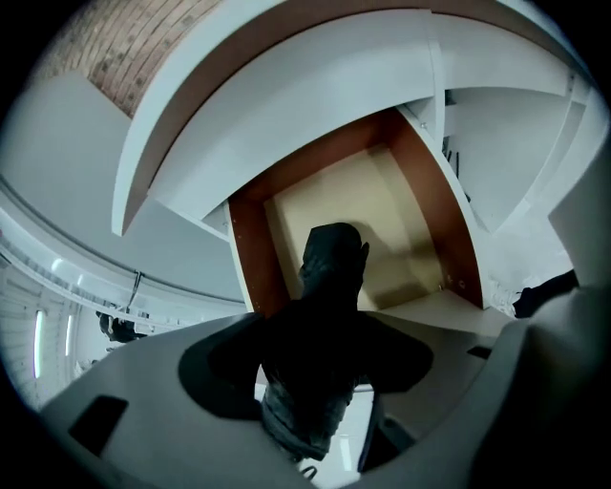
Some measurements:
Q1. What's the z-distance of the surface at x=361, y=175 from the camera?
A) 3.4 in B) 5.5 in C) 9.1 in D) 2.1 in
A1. C

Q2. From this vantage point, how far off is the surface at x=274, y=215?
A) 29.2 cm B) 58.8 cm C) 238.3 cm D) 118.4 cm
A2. A

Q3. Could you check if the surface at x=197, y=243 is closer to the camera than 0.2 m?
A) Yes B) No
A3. B

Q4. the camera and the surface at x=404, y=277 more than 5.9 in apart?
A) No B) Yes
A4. B

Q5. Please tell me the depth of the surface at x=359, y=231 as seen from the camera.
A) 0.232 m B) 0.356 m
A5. A

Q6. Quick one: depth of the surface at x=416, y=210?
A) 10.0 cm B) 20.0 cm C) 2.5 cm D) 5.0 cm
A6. B

